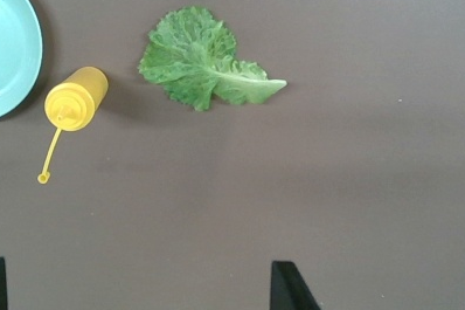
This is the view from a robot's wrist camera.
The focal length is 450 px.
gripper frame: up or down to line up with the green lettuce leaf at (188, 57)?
Go up.
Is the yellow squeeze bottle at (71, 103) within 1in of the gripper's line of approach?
no
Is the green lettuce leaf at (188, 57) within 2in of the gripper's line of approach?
no
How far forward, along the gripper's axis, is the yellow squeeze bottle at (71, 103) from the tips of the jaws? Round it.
27cm more.
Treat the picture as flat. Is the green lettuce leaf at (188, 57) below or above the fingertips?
In the picture, the green lettuce leaf at (188, 57) is above the fingertips.
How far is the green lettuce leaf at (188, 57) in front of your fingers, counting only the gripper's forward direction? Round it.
Approximately 39cm.
